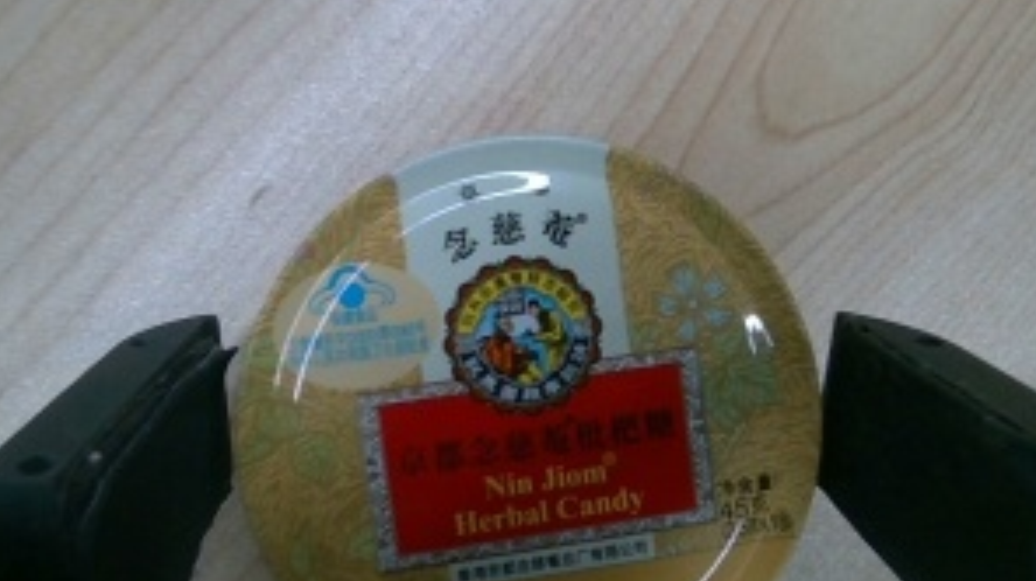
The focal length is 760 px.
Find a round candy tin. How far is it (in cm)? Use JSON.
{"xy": [530, 404], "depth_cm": 8.9}
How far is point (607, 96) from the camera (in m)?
0.12
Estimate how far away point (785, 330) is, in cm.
8.0
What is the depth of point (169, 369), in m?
0.08
